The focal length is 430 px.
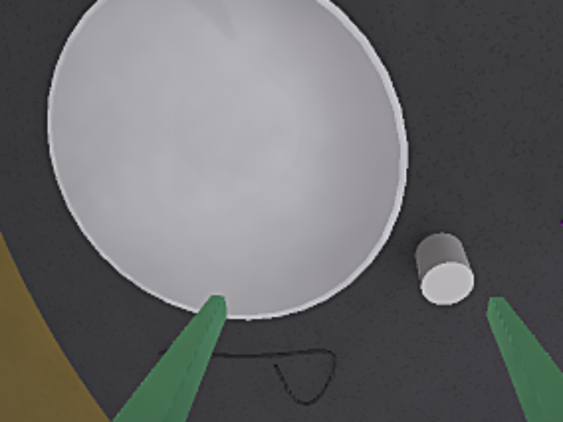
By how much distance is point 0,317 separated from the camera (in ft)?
5.491

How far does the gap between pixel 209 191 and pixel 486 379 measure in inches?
10.02

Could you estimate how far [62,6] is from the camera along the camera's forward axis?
0.219 m

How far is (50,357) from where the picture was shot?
1714 millimetres

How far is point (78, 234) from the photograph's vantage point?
295mm

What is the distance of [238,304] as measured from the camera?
0.233 meters

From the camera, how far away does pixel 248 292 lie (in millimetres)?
237

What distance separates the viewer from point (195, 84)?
22.3cm

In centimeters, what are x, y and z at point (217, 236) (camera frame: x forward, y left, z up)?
(25.3, 3.8, -1.5)

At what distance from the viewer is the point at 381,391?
0.318 m

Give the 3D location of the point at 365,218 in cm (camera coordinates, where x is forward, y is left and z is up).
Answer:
(20.7, -4.1, -0.4)
